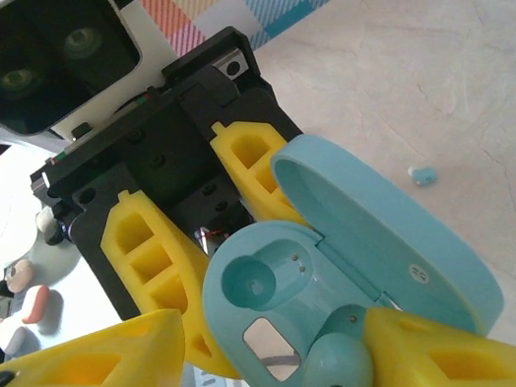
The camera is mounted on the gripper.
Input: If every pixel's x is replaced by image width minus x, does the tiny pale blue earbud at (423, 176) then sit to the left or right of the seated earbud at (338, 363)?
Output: left
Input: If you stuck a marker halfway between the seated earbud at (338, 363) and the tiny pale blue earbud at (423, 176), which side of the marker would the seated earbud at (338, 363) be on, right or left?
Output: left
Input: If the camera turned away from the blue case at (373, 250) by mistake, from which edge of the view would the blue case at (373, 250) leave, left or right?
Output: right
